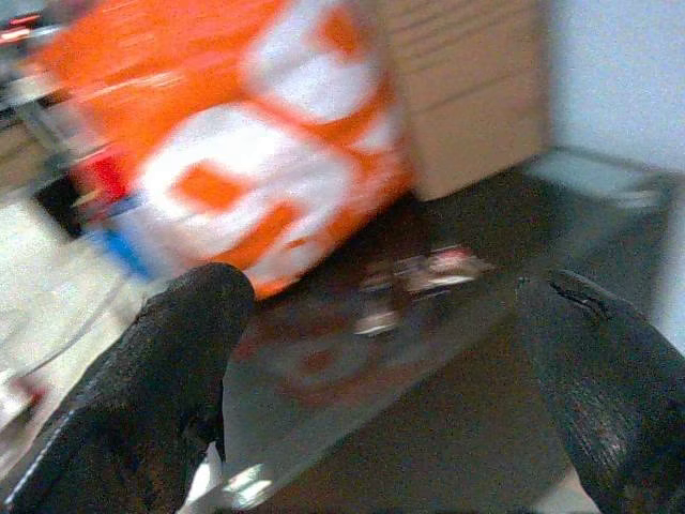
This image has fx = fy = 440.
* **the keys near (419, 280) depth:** 46.5 centimeters.
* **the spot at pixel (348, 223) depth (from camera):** 51.9 centimeters.
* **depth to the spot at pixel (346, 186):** 49.5 centimeters.
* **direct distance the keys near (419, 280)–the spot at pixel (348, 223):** 11.3 centimeters.
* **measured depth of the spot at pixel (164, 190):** 41.7 centimeters.
